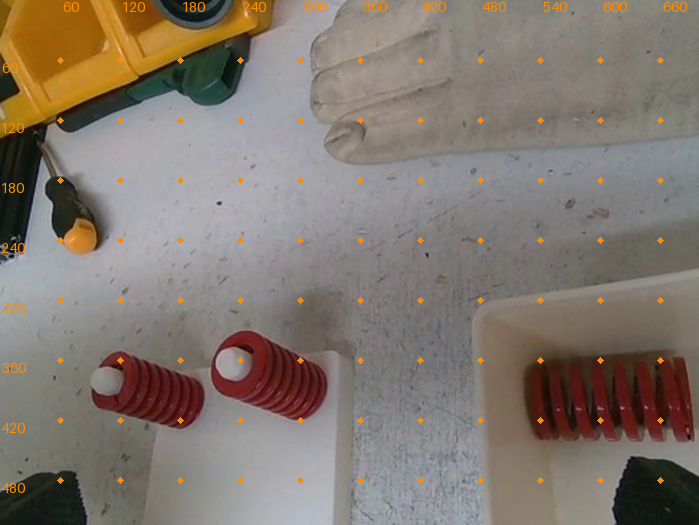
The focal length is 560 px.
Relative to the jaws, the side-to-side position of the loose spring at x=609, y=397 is 9.5 cm right.
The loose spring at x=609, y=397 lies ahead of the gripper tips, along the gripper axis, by 9.2 cm.
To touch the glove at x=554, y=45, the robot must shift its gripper 10.3 cm right, 6.2 cm up and 23.0 cm forward.
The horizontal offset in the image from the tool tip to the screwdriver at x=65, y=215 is 21.5 cm left.
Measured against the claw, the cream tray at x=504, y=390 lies right.
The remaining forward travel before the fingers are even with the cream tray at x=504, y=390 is 8.7 cm.
